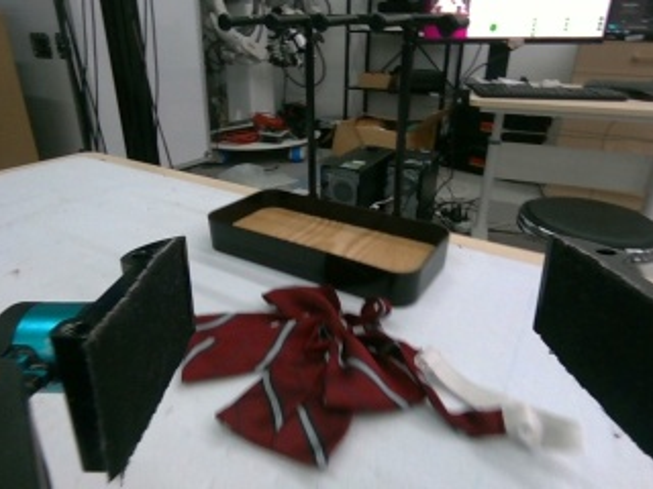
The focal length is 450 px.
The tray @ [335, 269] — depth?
33.3 cm.

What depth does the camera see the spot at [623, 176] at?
171.1 cm.

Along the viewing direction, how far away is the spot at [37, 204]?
49.7 cm.

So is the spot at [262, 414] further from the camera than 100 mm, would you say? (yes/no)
Yes.

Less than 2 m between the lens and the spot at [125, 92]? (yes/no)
Yes.

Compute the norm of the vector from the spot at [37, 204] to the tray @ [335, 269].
38.1 cm.

